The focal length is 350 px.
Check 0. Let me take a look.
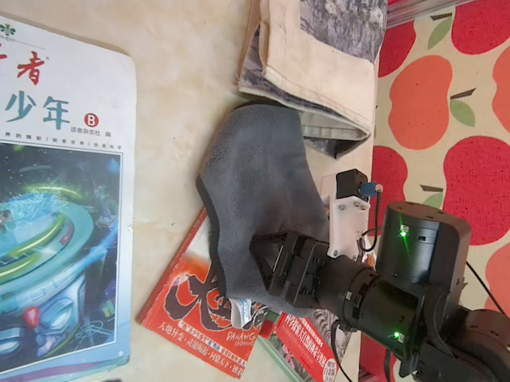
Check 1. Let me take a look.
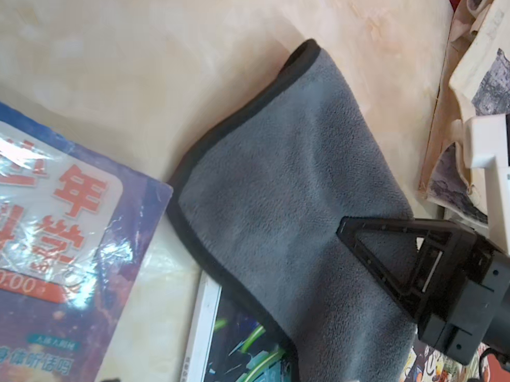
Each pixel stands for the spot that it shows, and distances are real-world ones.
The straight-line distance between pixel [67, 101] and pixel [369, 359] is 0.23 metres.
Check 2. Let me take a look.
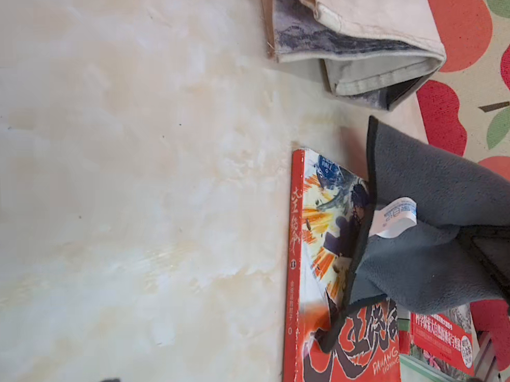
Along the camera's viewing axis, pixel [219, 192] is 0.25 metres out.
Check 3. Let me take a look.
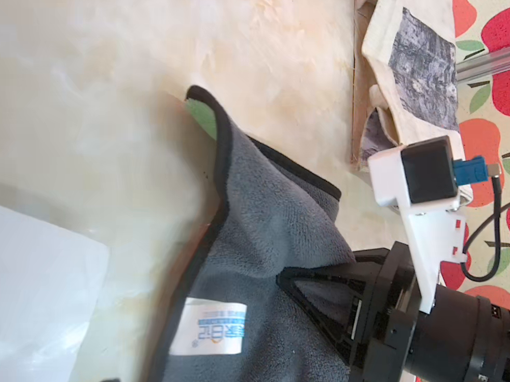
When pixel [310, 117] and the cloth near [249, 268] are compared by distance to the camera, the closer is the cloth near [249, 268].
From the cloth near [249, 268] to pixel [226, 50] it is 0.17 metres.
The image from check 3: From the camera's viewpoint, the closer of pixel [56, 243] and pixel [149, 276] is pixel [56, 243].
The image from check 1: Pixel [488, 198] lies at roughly 0.19 metres from the camera.
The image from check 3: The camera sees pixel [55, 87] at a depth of 0.20 metres.
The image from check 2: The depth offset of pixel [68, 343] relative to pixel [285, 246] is -0.11 metres.
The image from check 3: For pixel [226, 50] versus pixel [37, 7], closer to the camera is pixel [37, 7].
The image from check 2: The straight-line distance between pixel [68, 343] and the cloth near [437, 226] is 0.30 metres.
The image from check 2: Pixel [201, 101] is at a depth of 0.26 metres.
